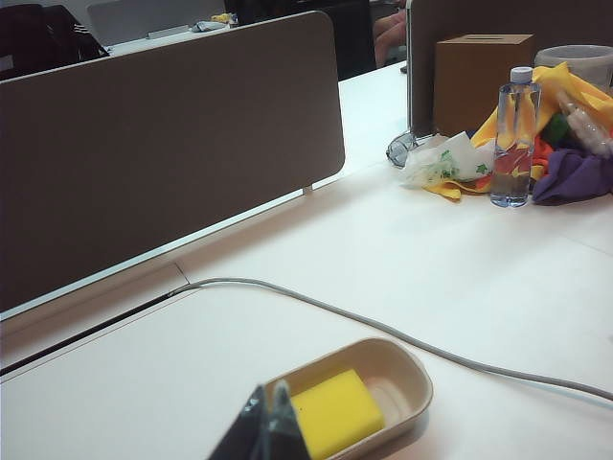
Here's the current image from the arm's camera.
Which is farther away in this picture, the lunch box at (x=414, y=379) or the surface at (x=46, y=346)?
the surface at (x=46, y=346)
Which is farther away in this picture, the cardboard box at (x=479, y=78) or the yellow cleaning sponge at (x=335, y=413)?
the cardboard box
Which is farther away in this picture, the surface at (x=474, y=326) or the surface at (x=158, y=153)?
the surface at (x=158, y=153)
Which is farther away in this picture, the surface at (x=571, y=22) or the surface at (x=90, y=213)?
the surface at (x=571, y=22)
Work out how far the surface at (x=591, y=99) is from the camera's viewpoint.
76.4 centimetres
